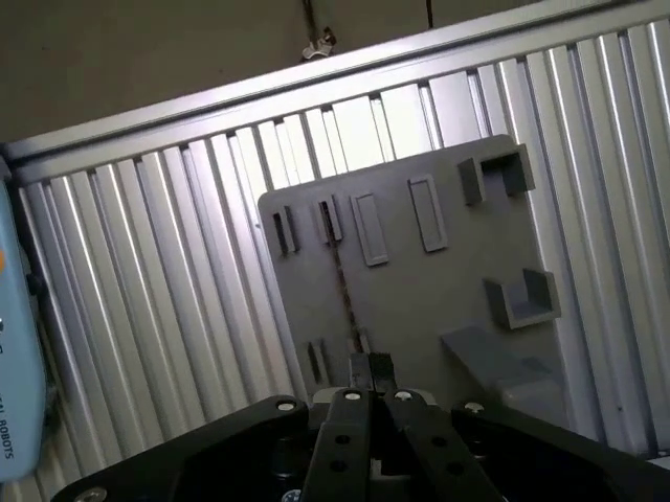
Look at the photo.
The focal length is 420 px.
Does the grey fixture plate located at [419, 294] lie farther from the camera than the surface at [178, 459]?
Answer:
Yes.
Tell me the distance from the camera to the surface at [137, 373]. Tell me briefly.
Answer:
The surface at [137, 373] sits about 346 millimetres away.
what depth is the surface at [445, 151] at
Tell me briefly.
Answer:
322 millimetres, roughly.
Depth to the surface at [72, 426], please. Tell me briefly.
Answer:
351 millimetres.
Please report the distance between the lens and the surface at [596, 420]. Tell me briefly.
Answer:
The camera is 341 millimetres from the surface at [596, 420].
